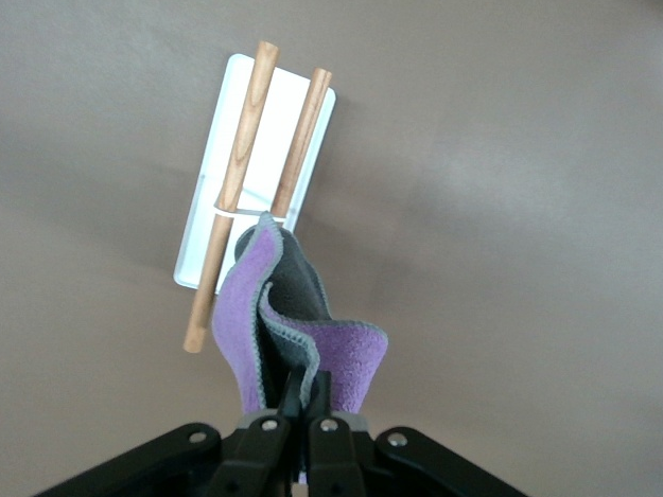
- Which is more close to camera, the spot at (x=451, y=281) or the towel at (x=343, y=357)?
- Looks like the towel at (x=343, y=357).
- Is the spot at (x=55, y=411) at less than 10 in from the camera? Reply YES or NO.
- NO
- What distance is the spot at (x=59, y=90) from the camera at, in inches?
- About 14.9 in.
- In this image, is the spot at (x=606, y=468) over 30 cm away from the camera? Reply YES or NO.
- YES
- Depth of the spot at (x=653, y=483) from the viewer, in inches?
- It's roughly 25.8 in from the lens.
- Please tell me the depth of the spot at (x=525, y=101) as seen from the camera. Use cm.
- I'd say 44.3 cm.
